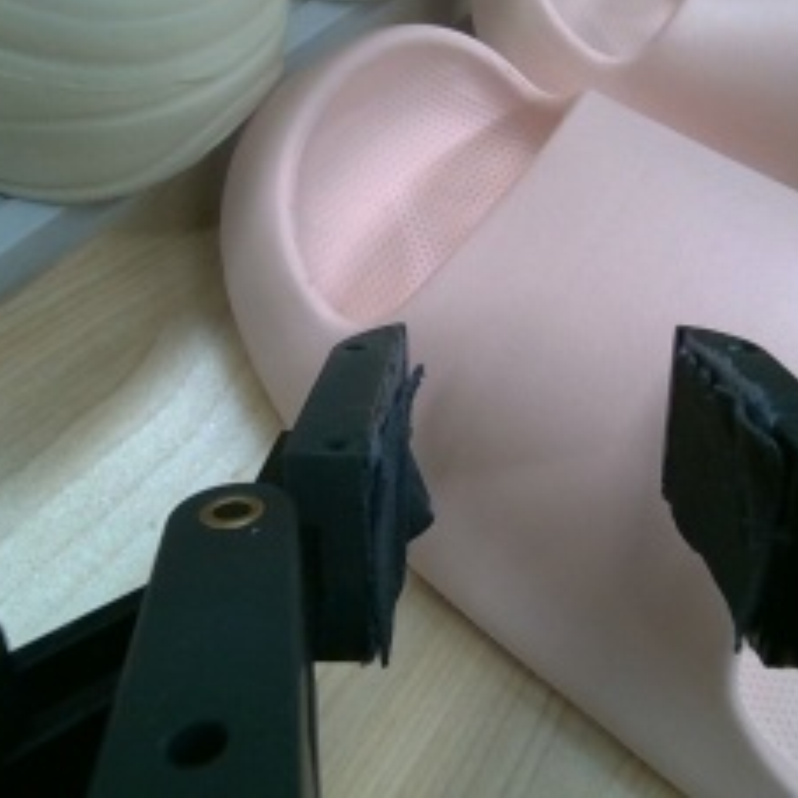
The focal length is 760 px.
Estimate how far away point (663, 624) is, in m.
0.117
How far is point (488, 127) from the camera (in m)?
0.186
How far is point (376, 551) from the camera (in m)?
0.078
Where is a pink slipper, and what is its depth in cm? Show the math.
Location: (596, 232)
Edge pixels: (473, 618), (702, 150)
Span in the image = sqrt((702 - 473)^2 + (618 - 150)^2) = 521 px
Physical span: about 10.4 cm
Depth = focal length * physical span / span in the image = 760 * 10.4 / 521 = 15.2 cm
